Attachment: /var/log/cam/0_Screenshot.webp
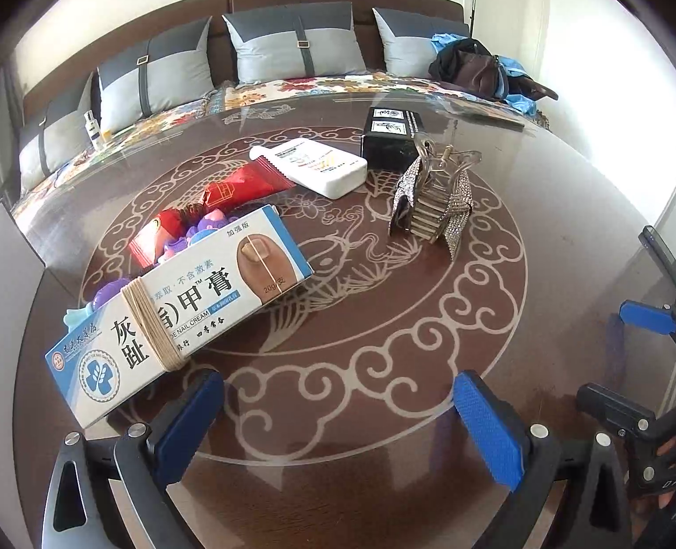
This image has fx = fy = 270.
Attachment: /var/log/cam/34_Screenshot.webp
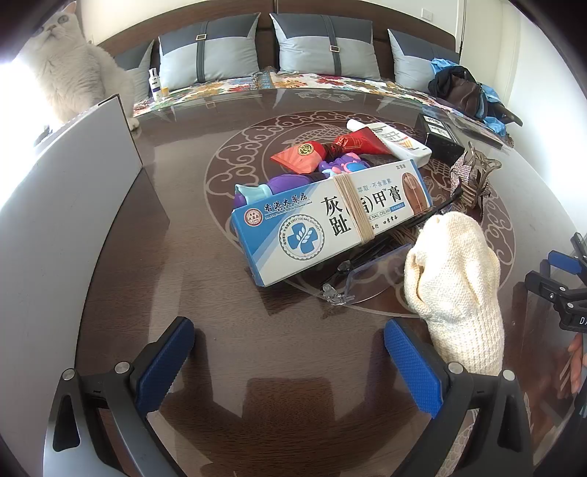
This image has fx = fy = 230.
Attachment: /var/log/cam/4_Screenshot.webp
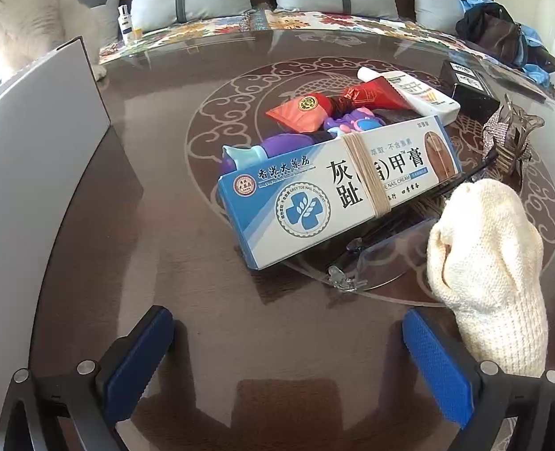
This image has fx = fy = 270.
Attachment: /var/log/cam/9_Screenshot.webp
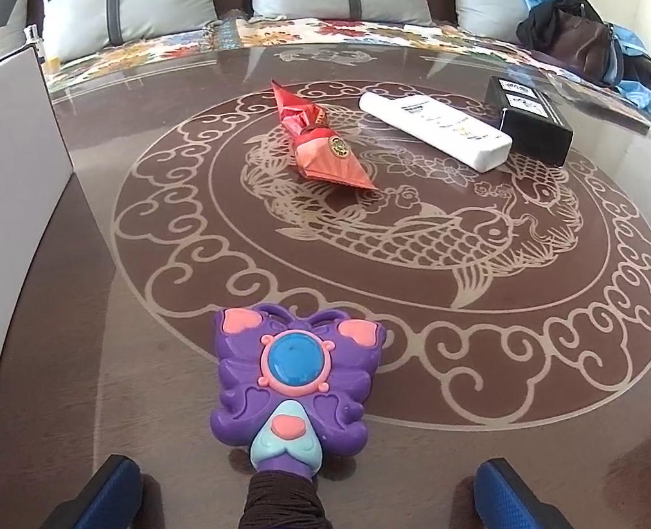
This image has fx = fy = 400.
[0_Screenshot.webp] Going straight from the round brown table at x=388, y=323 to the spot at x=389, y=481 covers 3 inches.
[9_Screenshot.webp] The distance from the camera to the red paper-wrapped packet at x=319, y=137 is 8 inches.
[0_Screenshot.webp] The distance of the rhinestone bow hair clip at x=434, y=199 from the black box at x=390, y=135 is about 3 inches.
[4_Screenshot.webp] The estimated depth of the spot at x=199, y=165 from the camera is 7 inches.
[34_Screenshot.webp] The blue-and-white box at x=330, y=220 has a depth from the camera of 5 inches.
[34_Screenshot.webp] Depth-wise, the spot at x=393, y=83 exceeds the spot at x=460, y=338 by 34 inches.
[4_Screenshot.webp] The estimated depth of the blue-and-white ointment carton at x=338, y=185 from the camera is 5 inches.
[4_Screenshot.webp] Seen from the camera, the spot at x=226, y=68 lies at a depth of 11 inches.
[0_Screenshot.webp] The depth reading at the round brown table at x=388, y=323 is 5 inches.
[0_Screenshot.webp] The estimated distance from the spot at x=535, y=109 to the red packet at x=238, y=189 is 54 inches.
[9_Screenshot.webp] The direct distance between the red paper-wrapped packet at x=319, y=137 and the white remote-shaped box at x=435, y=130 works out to 4 inches.
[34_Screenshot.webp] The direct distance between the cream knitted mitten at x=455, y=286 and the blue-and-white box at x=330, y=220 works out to 3 inches.
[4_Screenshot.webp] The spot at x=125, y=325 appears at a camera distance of 4 inches.
